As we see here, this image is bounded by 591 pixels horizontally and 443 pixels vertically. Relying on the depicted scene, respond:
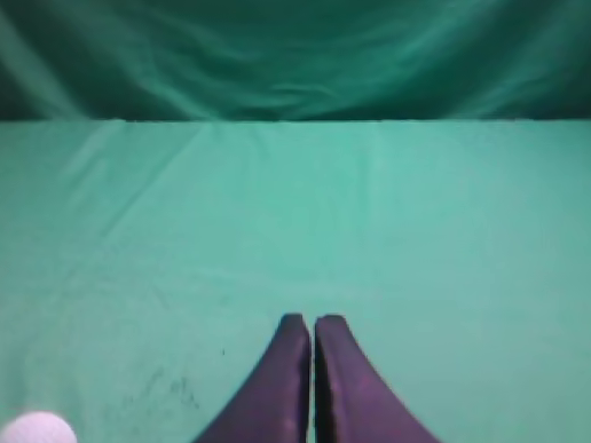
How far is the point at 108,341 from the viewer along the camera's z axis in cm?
39.1

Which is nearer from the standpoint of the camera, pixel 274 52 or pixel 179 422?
pixel 179 422

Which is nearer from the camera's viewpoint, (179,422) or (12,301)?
(179,422)

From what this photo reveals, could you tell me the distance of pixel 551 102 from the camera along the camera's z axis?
0.658 meters

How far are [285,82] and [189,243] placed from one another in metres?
0.322

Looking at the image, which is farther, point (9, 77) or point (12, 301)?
point (9, 77)

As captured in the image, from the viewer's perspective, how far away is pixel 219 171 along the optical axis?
0.608m

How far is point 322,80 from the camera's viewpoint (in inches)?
28.09

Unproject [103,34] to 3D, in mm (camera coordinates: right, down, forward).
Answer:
(-258, -252, 755)

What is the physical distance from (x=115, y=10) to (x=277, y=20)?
0.723ft

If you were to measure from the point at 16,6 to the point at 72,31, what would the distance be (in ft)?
0.268

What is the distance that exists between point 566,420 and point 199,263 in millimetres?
280

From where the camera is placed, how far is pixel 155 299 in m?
0.426

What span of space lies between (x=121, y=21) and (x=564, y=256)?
0.610m

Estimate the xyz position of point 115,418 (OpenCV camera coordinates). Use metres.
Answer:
(-0.103, 0.112, 0.334)

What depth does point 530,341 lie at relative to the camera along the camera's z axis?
35.3 cm

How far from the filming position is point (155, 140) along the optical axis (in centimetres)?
70.3

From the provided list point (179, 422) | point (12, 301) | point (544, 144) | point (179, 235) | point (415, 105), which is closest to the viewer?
point (179, 422)

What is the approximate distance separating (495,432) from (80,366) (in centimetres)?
25.3

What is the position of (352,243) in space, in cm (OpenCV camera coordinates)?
(4.7, 1.8, 46.3)

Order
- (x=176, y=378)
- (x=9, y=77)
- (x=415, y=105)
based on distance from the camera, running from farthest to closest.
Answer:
1. (x=9, y=77)
2. (x=415, y=105)
3. (x=176, y=378)

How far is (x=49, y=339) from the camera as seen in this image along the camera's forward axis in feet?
1.308

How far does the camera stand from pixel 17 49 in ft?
2.586
